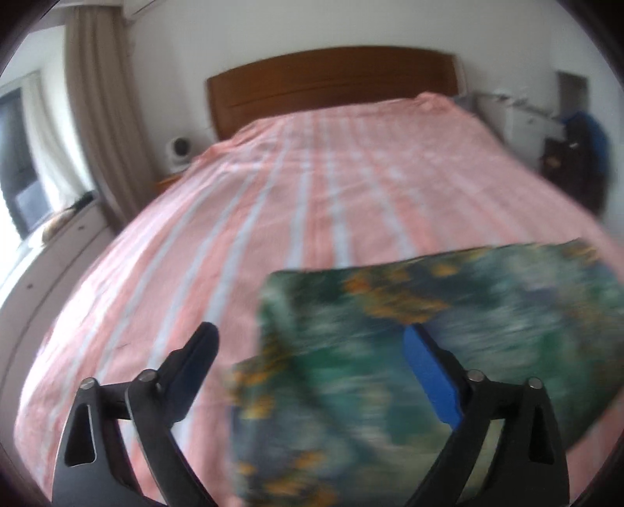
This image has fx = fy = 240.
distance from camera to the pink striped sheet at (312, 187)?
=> 633 mm.
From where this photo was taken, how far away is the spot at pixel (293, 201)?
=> 575 mm.
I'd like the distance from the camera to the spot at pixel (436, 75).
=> 1140 mm.
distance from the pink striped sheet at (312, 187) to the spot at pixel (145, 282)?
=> 476 mm.
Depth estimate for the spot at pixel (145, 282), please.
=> 391 mm.
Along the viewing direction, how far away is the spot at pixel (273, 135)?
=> 1184 mm.
